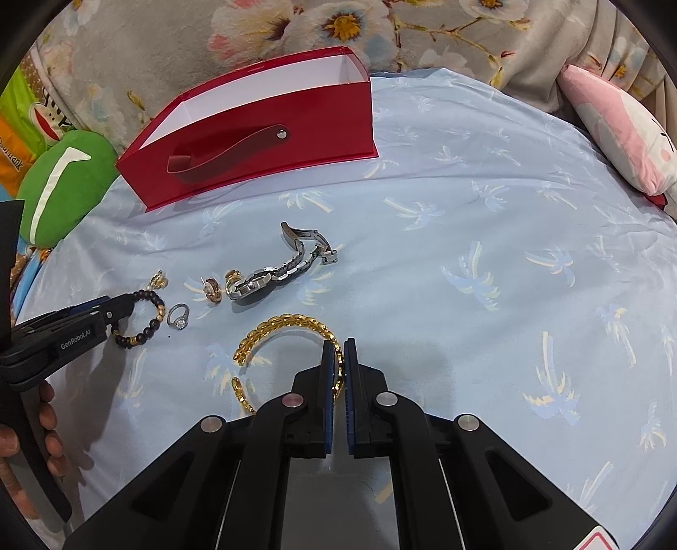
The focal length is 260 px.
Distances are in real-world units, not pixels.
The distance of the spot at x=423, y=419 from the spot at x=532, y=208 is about 22.8 centimetres.
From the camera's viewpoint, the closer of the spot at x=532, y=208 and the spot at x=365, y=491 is the spot at x=365, y=491.
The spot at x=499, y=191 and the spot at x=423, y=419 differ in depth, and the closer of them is the spot at x=423, y=419.
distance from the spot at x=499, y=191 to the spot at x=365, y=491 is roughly 26.2 centimetres
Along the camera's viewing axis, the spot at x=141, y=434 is 11.1 centimetres out.
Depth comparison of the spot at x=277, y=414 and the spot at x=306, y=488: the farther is the spot at x=306, y=488.
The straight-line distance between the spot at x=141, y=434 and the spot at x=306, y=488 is 11.3 centimetres.
